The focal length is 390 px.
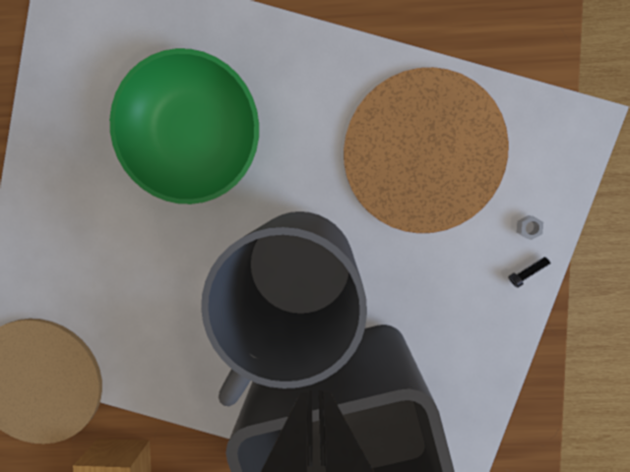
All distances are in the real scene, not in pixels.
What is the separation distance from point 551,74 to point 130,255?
288mm

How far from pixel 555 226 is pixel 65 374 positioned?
338 millimetres

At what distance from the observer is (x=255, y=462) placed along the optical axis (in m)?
0.203

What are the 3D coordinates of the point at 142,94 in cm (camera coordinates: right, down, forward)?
(-10.3, -8.4, 23.1)

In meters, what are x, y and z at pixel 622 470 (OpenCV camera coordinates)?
(0.969, 0.739, 1.215)

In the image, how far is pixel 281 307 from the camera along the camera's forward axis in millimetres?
252

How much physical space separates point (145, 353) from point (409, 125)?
23.0 centimetres

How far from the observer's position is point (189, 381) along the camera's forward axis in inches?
10.48

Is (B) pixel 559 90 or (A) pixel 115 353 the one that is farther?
(A) pixel 115 353

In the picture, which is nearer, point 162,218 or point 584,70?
point 162,218

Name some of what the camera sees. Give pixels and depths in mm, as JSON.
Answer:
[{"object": "bolt", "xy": [528, 271], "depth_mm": 241}, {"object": "bowl", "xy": [184, 126], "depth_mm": 239}, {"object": "bin", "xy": [353, 390], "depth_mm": 185}, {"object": "coaster", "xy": [426, 149], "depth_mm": 235}, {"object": "mug", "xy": [284, 305], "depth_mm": 252}, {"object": "nut", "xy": [535, 230], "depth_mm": 240}]

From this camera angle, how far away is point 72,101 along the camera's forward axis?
244mm

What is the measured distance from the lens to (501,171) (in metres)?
0.235

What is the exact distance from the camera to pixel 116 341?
26.4 cm

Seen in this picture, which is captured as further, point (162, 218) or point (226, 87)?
point (162, 218)

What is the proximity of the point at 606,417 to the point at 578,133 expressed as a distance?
136.4 cm

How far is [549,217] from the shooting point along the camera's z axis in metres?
0.242

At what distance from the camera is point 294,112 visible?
23.9 cm
